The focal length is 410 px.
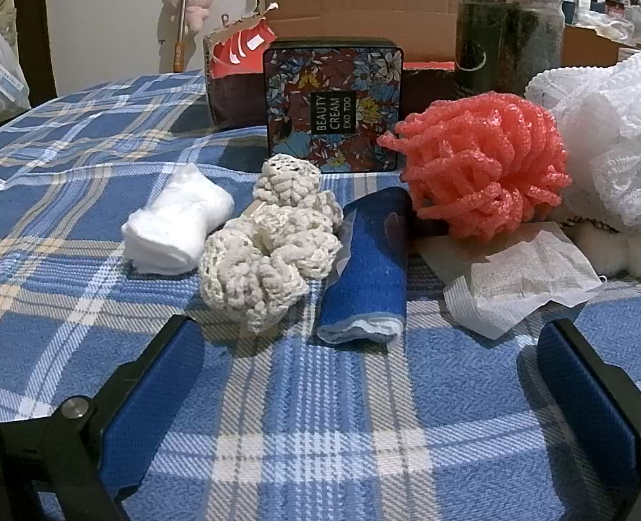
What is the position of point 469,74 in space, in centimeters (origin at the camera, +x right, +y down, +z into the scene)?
(7.2, -9.0, 17.4)

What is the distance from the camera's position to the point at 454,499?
0.073 m

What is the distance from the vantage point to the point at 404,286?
121 millimetres

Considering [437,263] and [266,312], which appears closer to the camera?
[266,312]

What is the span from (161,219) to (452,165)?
0.100 meters

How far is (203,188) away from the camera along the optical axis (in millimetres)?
158

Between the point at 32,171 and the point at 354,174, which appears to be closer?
the point at 354,174

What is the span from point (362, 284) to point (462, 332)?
3.3 centimetres

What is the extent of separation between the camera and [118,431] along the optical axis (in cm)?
7.0

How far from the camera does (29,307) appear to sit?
127mm

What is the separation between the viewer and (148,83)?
1.461 feet

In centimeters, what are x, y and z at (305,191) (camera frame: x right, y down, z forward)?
(-0.6, -2.6, 15.0)

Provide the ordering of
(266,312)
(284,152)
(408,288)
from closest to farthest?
(266,312) → (408,288) → (284,152)

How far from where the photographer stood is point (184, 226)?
0.142m

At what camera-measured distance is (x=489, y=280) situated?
11.7 cm

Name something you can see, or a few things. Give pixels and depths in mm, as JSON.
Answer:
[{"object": "plaid cloth", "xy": [307, 445], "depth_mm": 89}]

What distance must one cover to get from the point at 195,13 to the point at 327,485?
1362 millimetres

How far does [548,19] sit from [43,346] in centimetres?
24.7
